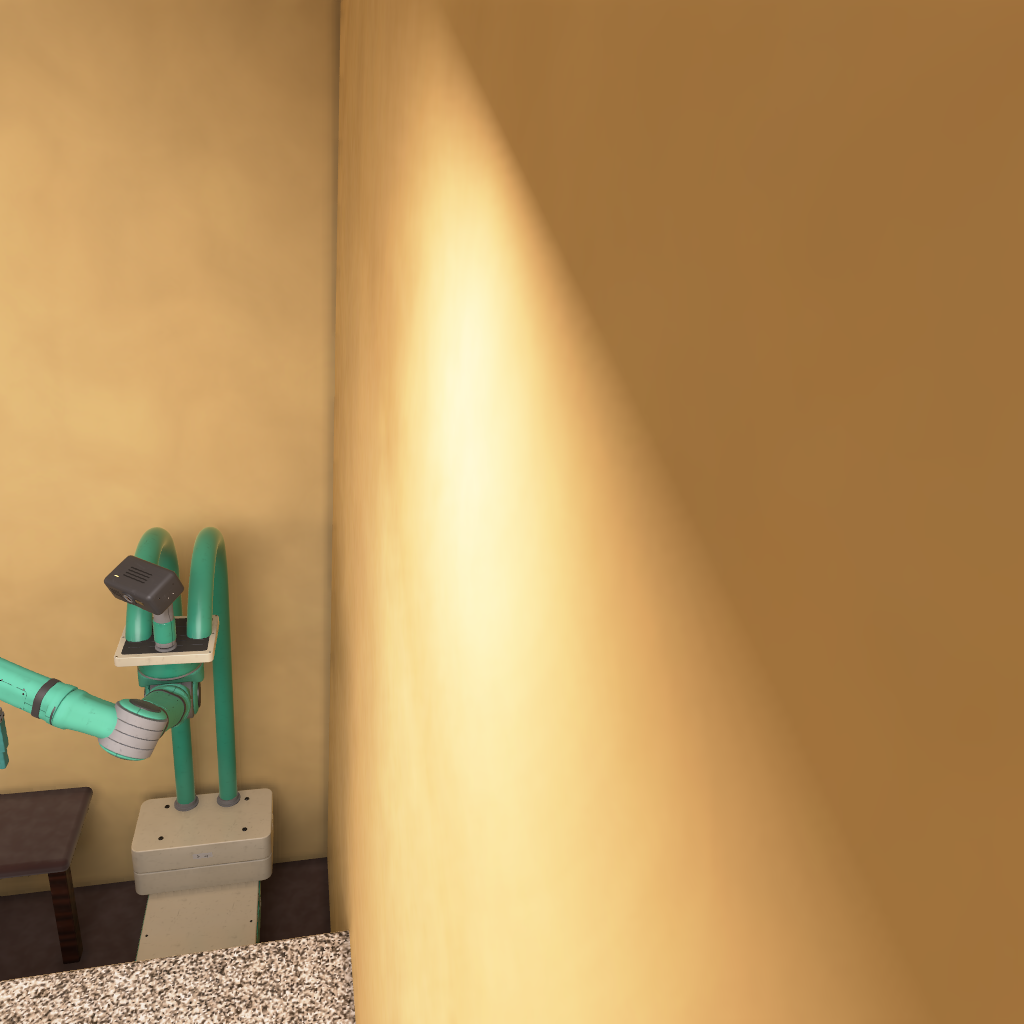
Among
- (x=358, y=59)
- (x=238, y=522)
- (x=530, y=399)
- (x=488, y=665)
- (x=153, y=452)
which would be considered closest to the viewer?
(x=530, y=399)

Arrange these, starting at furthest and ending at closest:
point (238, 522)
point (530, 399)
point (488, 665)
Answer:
point (238, 522), point (488, 665), point (530, 399)

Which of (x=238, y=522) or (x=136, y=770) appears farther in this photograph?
(x=136, y=770)

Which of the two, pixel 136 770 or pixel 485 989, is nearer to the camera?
pixel 485 989

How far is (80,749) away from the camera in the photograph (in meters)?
2.617

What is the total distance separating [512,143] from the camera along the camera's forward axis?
419 millimetres

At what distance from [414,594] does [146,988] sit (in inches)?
55.30

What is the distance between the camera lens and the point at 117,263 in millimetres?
2069

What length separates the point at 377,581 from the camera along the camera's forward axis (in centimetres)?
112.8

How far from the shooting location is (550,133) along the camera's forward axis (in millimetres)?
357

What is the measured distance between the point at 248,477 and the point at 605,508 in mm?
2262

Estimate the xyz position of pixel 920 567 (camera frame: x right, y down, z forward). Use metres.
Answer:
(0.077, 0.011, 0.146)

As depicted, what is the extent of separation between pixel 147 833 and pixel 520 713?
2680 millimetres

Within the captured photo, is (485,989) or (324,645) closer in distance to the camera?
(485,989)

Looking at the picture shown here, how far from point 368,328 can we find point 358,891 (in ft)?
3.504

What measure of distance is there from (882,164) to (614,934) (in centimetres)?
26.6

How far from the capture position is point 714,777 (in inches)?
8.62

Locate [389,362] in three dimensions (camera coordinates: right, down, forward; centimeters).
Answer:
(-15.4, -18.8, 97.3)

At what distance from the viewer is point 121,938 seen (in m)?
2.671

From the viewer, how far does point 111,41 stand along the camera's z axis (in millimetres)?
1878

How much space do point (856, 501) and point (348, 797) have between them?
181.1 centimetres

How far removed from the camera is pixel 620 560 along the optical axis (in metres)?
0.282

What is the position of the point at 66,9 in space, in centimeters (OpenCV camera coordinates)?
(-105.6, -119.1, 183.3)
